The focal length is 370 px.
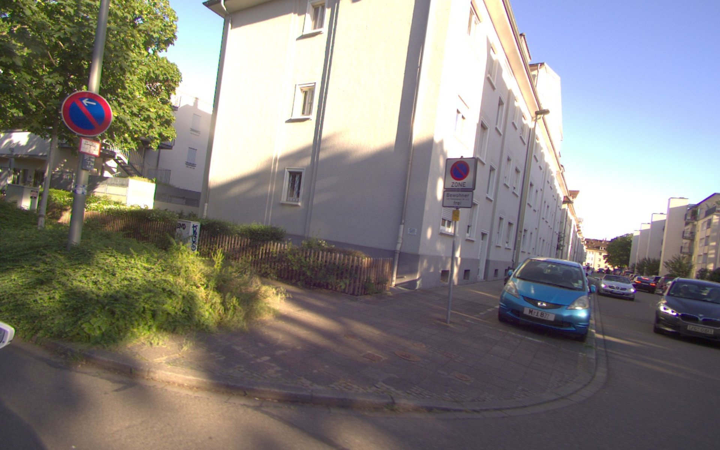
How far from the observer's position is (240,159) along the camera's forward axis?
15.2 meters

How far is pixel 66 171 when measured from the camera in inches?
930

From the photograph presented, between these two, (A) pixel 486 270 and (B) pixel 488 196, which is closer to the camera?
(B) pixel 488 196

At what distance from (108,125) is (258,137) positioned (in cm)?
988

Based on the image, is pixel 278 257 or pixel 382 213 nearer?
pixel 278 257

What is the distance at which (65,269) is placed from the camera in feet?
15.0

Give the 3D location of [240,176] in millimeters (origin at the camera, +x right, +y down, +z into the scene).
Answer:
(-4928, -2293, 15102)

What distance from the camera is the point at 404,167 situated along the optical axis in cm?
1118

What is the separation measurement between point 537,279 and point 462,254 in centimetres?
506

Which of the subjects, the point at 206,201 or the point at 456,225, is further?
the point at 206,201

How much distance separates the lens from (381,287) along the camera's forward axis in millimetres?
8978

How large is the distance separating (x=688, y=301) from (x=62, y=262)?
13.6 metres

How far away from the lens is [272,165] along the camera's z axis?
1416 cm

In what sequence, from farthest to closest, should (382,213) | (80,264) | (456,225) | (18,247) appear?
(456,225)
(382,213)
(18,247)
(80,264)

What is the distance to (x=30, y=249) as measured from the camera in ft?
16.7

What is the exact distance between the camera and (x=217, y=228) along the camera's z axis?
10.4m

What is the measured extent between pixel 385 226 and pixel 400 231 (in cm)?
63

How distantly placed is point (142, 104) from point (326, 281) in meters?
5.93

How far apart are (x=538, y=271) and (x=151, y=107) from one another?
1030 cm

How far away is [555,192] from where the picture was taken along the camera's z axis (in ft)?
128

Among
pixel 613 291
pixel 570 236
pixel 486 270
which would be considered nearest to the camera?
pixel 486 270

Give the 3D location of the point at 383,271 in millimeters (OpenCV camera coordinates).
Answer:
(521, 852, 8977)

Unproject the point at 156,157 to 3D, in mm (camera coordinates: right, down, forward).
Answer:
(-16798, -6125, 30286)
